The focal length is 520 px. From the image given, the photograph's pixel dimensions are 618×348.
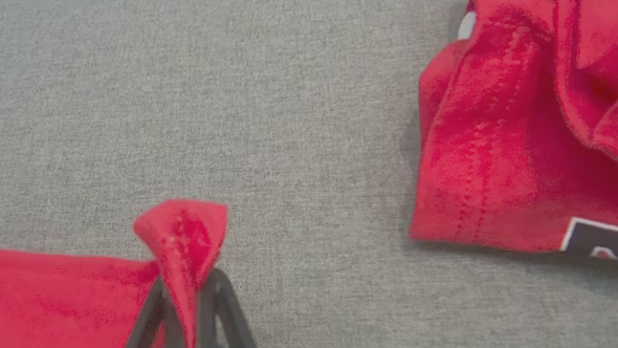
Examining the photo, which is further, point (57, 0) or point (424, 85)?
point (57, 0)

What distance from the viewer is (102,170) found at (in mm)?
193

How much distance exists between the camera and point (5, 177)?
192 mm

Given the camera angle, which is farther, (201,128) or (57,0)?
(57,0)

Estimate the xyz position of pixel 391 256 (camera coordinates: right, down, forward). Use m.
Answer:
(0.024, 0.026, 0.171)

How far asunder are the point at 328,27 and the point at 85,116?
4.45 inches

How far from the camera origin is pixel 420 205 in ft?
0.513

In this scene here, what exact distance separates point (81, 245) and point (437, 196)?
0.384 ft

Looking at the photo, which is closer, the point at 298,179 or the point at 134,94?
the point at 298,179

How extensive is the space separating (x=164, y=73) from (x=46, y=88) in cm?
5.7

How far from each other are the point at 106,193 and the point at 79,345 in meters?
0.069

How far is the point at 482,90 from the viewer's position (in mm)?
156

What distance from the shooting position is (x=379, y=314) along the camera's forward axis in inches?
6.26

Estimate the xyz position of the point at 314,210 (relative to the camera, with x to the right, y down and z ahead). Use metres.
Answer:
(0.001, 0.012, 0.181)

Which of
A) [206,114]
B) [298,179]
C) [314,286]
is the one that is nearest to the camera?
[314,286]

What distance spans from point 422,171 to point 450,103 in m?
0.019

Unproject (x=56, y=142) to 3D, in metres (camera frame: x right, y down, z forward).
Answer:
(-0.106, -0.015, 0.204)

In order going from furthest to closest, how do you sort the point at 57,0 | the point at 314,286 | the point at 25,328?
1. the point at 57,0
2. the point at 314,286
3. the point at 25,328

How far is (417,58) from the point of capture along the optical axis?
227 millimetres

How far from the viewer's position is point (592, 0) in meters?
0.154

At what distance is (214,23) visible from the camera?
25.2cm

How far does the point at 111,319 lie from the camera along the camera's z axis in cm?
13.8

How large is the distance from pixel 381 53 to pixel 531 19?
0.262 feet
